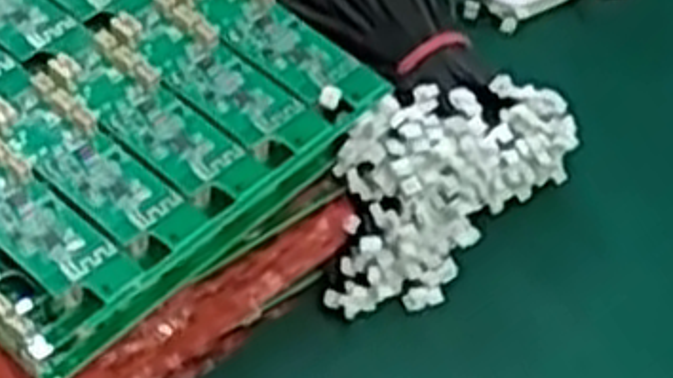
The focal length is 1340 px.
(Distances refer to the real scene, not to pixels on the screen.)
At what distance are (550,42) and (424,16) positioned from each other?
0.071 metres

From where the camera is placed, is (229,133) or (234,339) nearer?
(229,133)

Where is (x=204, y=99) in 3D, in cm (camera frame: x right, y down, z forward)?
(-3.8, -2.6, 38.4)

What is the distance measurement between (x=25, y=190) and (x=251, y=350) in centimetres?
10.6

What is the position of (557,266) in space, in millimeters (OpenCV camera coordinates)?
(72, 26, 454)

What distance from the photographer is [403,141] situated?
40.2cm

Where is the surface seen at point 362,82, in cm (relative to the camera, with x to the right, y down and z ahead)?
(0.7, -3.1, 39.4)

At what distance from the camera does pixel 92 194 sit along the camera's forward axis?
1.175 feet

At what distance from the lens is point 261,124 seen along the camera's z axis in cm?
38.1

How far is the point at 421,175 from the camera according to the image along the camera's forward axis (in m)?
0.406

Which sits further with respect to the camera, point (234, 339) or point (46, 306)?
point (234, 339)

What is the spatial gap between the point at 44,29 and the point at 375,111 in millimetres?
100

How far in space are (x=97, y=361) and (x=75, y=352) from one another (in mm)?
14

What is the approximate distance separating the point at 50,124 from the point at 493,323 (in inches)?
6.31

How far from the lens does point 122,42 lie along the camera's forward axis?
1.277ft

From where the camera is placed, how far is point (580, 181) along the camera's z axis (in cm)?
47.1

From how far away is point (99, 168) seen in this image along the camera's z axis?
1.193 ft

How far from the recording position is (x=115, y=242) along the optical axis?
35.2 cm

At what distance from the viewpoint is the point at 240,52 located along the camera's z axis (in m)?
0.397

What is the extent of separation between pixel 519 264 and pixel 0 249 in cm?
18.3
